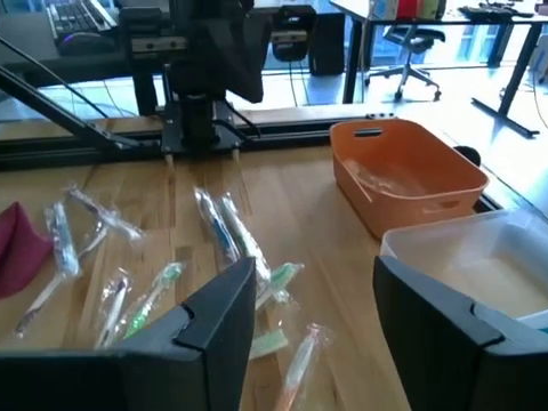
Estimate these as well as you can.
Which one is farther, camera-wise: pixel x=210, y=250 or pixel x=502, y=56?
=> pixel x=502, y=56
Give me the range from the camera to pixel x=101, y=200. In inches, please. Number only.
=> 19.9
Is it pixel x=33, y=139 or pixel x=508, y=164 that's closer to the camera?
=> pixel x=33, y=139
